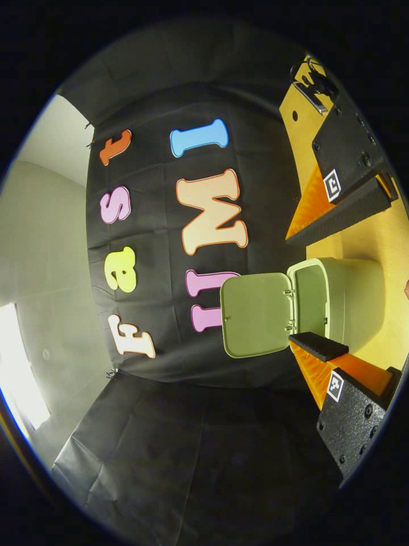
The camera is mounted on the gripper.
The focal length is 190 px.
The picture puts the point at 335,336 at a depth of 0.208 m.
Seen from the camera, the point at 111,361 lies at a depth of 0.941 m.
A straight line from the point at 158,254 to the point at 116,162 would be 0.591 m long.
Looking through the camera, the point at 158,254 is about 0.790 m away.
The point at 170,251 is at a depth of 0.776 m.
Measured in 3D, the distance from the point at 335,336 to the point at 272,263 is 0.571 m.
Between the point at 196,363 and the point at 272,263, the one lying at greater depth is the point at 196,363.
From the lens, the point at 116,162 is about 0.720 m away.
